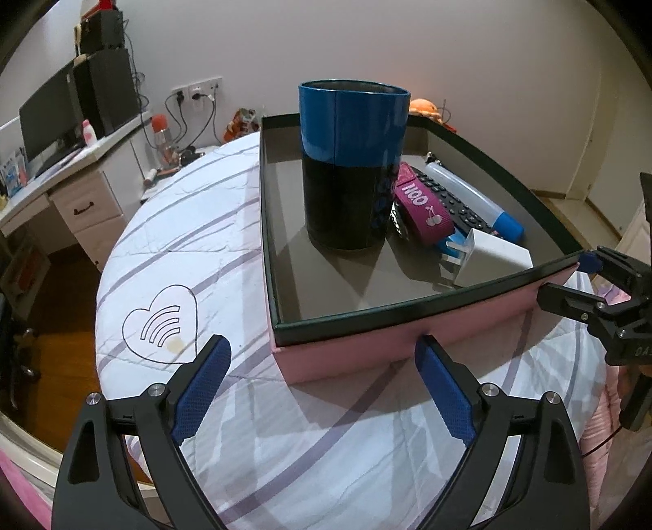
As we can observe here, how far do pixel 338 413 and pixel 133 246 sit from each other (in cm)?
21.8

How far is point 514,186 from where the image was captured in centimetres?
17.8

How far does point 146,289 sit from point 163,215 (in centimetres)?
9.8

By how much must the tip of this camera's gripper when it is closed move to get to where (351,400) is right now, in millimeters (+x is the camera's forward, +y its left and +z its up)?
(-19, -17, -31)

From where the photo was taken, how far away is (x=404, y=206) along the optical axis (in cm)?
17.2

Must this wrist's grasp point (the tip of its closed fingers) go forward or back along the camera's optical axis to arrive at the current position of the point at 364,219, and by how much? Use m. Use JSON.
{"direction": "forward", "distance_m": 0.028}

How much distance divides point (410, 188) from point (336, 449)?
6.93 inches

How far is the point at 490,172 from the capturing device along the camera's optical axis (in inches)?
8.06

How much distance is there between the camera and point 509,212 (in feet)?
0.622

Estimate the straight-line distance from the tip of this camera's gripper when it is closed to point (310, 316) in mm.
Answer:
16

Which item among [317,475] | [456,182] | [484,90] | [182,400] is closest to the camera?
[182,400]

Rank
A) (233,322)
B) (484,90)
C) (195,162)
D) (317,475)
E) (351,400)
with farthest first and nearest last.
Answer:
(484,90)
(195,162)
(233,322)
(351,400)
(317,475)

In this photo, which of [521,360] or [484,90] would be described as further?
[484,90]

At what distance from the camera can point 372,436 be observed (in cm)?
9.8

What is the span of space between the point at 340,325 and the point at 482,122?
5.624ft

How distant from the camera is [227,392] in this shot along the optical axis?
0.113m

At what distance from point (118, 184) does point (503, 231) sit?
99.0 centimetres

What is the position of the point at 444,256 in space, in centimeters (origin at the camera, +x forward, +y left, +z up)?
(16.8, -9.3, 0.8)

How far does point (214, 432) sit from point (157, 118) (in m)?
1.106

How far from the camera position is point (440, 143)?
0.901 feet

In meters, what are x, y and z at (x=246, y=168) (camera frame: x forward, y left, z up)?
(0.276, 0.086, 0.119)

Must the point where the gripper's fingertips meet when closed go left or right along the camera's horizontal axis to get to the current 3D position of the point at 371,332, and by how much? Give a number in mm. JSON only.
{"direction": "right", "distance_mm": 21}

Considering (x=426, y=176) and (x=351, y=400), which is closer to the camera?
(x=351, y=400)

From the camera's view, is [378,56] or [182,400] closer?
[182,400]

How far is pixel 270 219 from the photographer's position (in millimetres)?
204

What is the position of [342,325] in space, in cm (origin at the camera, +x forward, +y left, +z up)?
(9.1, -0.9, -2.1)

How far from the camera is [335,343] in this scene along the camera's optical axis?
9.5cm
